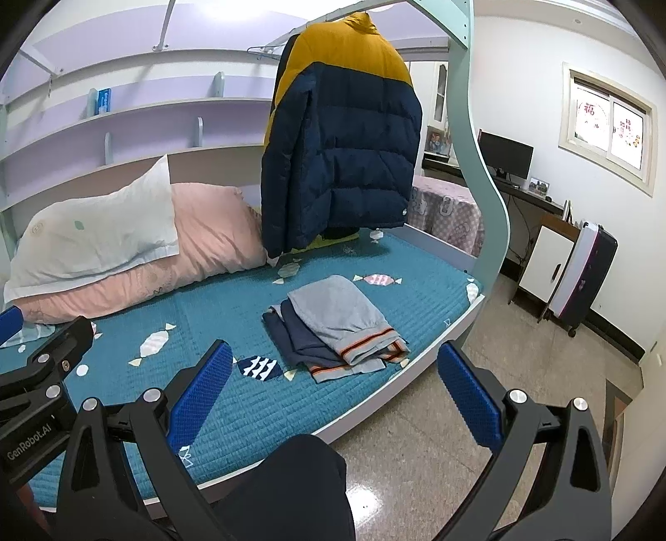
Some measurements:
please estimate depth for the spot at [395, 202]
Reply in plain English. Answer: From the viewpoint of this photo, the spot at [395, 202] is 2.9 ft away.
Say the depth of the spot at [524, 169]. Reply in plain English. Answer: The depth at the spot at [524, 169] is 5.3 ft.
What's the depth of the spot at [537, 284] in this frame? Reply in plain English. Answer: The picture puts the spot at [537, 284] at a depth of 4.6 ft.
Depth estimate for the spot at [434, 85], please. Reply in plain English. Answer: The distance from the camera to the spot at [434, 85] is 5.3 ft.
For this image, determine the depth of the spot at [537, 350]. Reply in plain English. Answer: The distance between the camera and the spot at [537, 350] comes out to 3.9 ft.
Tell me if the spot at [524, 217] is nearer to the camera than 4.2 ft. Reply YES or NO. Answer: NO.
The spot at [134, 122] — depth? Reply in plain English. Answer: The range from the camera to the spot at [134, 122] is 2.4 ft.
